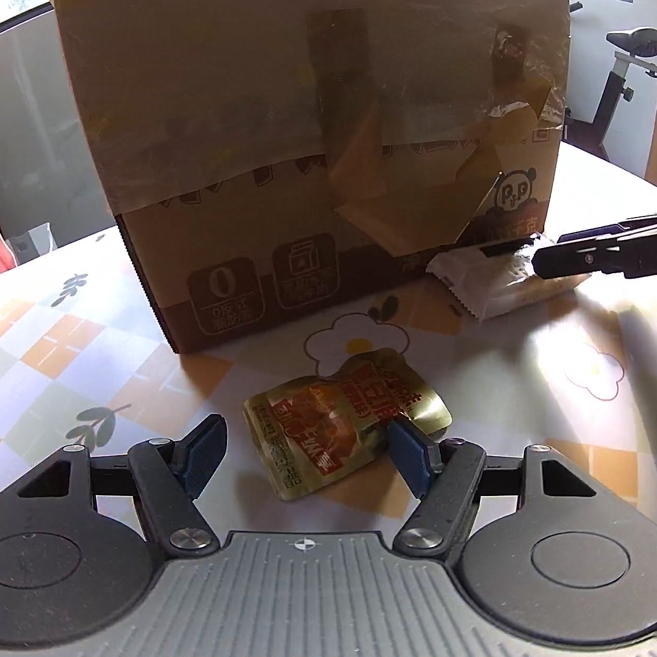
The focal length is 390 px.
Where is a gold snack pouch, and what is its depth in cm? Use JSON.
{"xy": [346, 421], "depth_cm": 14.9}
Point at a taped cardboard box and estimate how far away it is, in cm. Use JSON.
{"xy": [314, 149], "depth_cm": 16.7}
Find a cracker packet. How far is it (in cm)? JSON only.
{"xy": [498, 285], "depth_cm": 19.8}
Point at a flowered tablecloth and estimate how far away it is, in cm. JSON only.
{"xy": [26, 353], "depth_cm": 24.1}
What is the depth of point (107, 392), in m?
0.206
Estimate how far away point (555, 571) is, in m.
0.045
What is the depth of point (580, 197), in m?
0.330
